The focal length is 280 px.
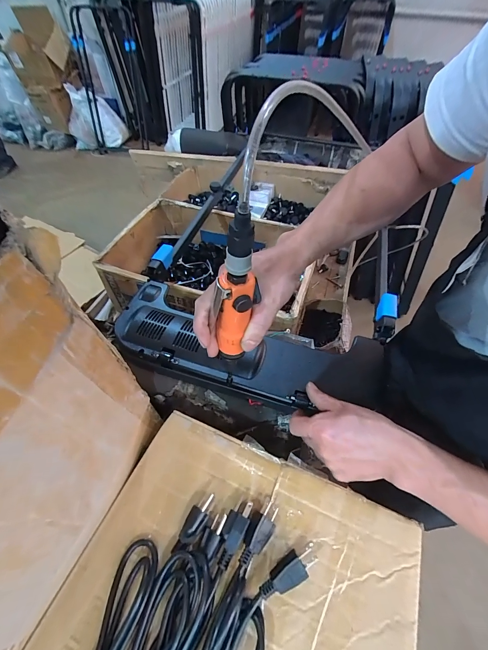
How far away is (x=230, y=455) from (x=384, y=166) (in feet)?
1.401

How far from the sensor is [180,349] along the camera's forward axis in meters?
0.485

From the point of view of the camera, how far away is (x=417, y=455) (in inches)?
12.55

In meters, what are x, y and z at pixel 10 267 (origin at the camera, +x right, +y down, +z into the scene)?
(-0.149, -0.037, 0.181)

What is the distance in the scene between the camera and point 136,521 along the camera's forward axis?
33.3 cm

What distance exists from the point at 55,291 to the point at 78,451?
154 millimetres

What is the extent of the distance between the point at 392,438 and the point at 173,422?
0.278 meters

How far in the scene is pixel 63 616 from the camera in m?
0.284

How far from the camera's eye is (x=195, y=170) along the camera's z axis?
1128 mm

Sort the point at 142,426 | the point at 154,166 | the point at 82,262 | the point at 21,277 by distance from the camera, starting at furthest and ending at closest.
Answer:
the point at 82,262 → the point at 154,166 → the point at 142,426 → the point at 21,277

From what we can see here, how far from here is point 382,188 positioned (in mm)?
372

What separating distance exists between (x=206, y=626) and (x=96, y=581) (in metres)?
0.124

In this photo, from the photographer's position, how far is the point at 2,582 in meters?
0.221

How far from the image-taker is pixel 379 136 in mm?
1064

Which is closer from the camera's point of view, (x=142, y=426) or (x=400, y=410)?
(x=142, y=426)

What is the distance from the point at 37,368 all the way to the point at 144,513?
0.234 metres

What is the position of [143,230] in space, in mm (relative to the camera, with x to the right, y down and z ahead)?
(-309, -289, 868)

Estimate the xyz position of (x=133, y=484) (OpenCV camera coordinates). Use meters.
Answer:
(-0.138, 0.200, 0.354)

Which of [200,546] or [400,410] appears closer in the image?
[200,546]

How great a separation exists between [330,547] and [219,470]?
152mm

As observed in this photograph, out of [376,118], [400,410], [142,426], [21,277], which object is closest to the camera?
[21,277]

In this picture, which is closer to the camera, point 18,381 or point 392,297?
point 18,381

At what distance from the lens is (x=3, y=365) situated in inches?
7.18
